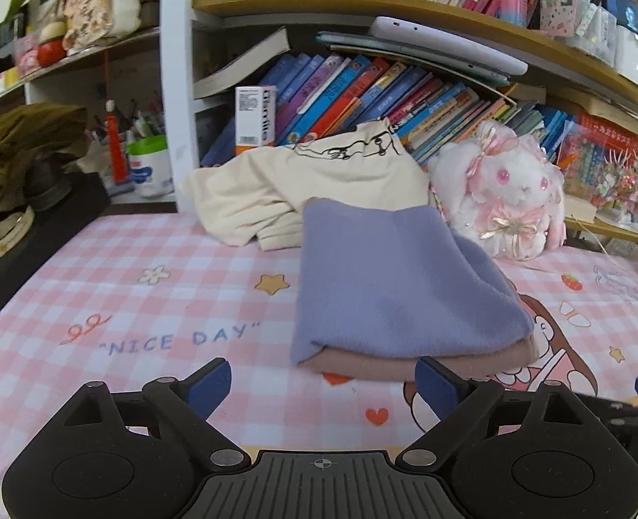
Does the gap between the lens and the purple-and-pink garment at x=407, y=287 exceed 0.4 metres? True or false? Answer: false
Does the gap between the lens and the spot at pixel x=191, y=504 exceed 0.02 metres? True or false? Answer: true
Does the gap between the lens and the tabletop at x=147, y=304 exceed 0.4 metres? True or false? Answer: false
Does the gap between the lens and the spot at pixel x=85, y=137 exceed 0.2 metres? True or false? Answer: true
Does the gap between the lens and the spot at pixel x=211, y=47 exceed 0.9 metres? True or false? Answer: false
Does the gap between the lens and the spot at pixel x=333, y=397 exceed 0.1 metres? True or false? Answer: true
